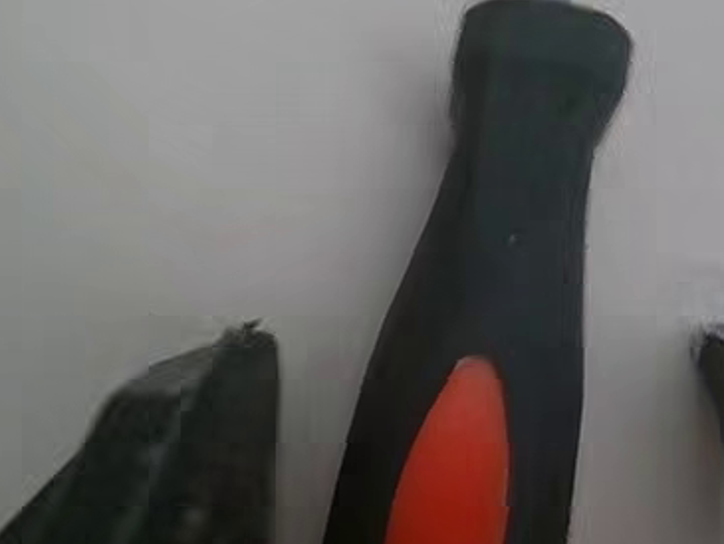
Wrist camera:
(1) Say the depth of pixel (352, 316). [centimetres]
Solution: 10.4 cm
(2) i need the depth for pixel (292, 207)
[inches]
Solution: 4.3 in
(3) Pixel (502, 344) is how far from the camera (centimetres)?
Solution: 8.1 cm
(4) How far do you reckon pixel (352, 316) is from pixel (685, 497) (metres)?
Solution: 0.048 m
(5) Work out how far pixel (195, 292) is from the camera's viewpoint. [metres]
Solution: 0.106 m
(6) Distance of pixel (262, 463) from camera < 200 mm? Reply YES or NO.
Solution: YES
